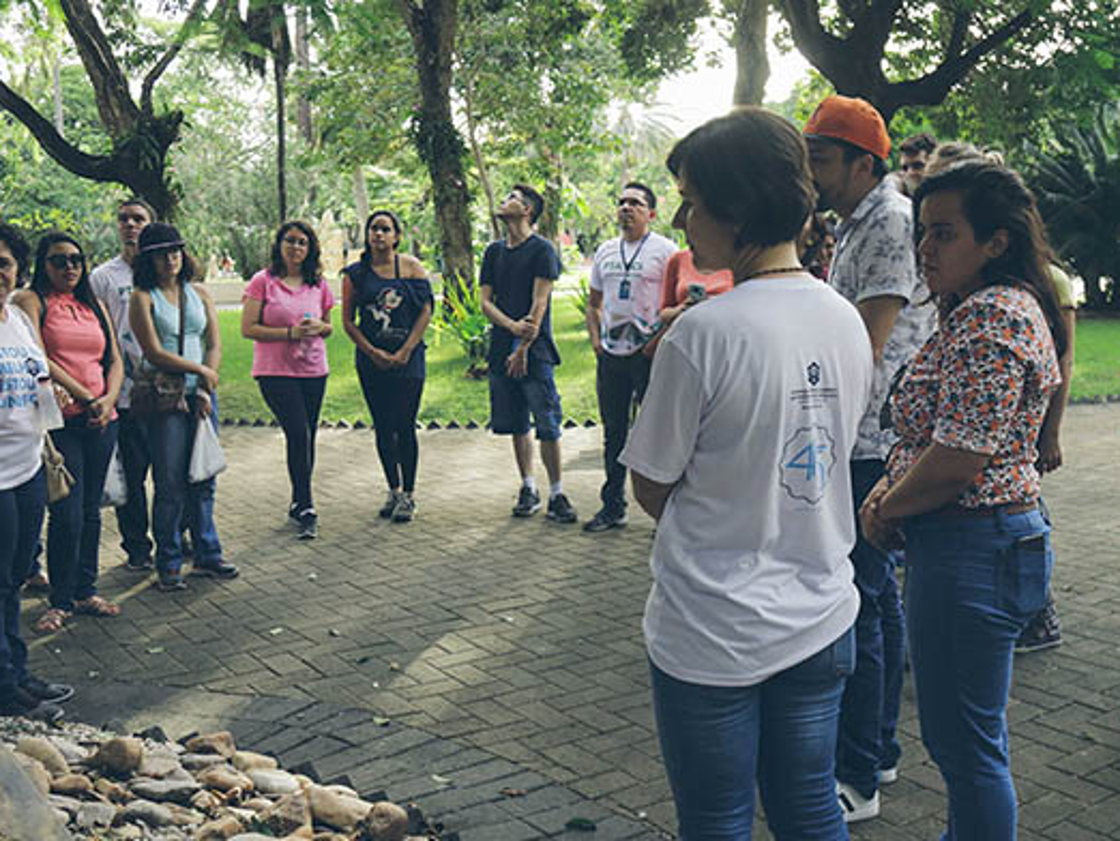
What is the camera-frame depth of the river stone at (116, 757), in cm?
416.8
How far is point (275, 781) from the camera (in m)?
4.270
